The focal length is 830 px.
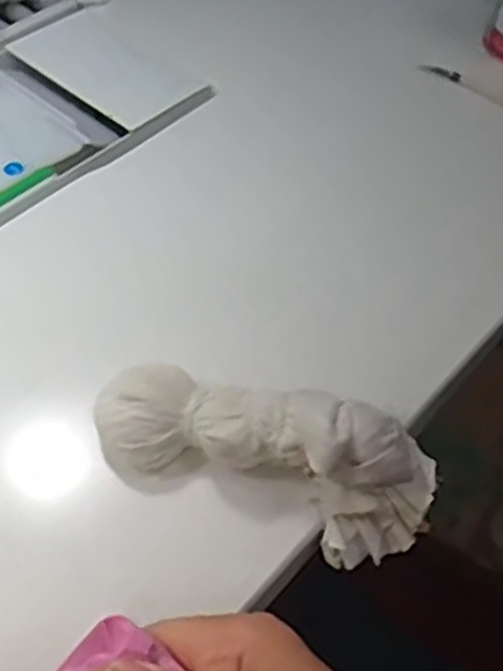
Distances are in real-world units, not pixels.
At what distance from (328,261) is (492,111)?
0.733 ft

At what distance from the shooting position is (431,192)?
2.318 feet

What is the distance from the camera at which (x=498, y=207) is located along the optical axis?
68.8 cm

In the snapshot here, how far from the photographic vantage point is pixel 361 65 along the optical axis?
2.182 feet

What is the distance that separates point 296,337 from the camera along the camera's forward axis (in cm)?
82.7

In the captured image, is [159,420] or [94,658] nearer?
[94,658]

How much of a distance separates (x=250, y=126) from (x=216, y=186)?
62mm

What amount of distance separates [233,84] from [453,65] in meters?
0.198

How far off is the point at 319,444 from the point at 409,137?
1.292 feet

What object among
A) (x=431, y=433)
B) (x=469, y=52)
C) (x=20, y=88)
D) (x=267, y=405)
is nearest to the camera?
(x=267, y=405)

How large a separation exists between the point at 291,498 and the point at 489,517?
1.141 ft

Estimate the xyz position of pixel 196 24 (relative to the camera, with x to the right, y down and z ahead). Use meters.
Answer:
(-0.049, -0.277, 0.742)

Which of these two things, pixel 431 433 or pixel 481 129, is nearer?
pixel 481 129

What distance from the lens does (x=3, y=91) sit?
0.557 m

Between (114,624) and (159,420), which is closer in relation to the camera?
(114,624)

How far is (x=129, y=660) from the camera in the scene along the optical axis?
11.18 inches

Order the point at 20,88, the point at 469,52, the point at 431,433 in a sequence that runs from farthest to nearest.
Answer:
the point at 431,433, the point at 469,52, the point at 20,88

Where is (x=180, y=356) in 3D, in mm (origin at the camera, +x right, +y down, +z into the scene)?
(-69, 21, 817)

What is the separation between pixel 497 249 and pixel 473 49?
172 mm

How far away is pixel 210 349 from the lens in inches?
32.26

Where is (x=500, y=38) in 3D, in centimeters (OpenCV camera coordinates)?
(18.7, -22.3, 62.6)

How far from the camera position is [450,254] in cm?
74.0

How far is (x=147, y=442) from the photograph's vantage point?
385mm
